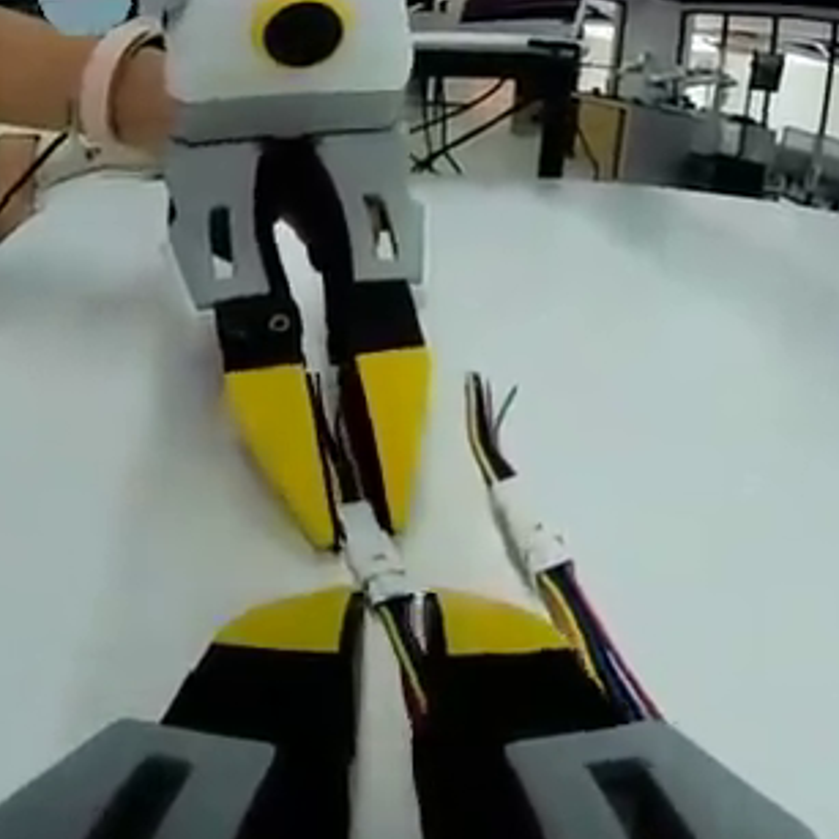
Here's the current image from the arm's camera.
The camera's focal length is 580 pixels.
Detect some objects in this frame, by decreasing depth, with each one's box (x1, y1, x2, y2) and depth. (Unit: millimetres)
- gray mesh chair: [738, 123, 779, 169]; 4420 mm
- black desk: [683, 153, 768, 200]; 4301 mm
- computer monitor: [749, 52, 784, 93]; 3533 mm
- black desk: [413, 38, 579, 178]; 522 mm
- white wristband: [74, 19, 161, 150]; 209 mm

